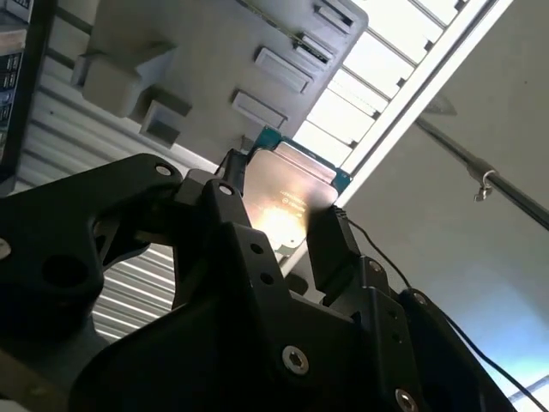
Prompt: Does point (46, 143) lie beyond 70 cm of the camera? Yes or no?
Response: No

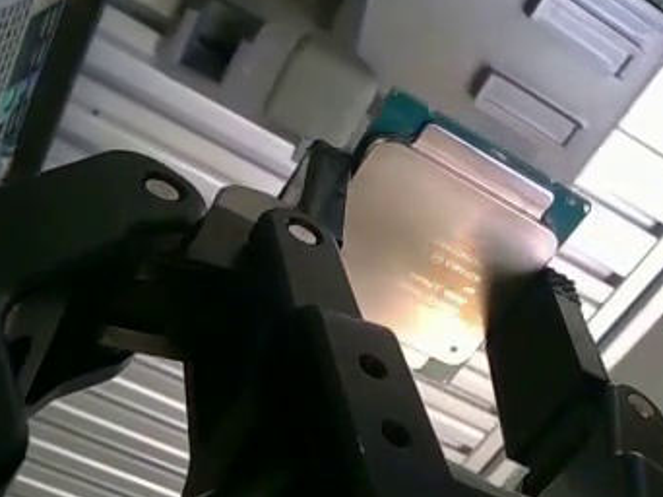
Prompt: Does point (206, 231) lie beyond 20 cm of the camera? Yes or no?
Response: No

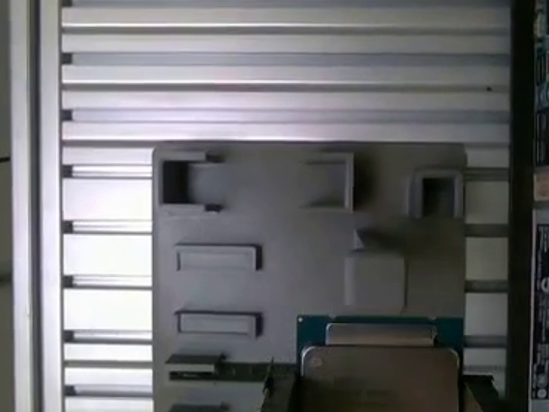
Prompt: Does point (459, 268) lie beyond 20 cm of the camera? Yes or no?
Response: Yes

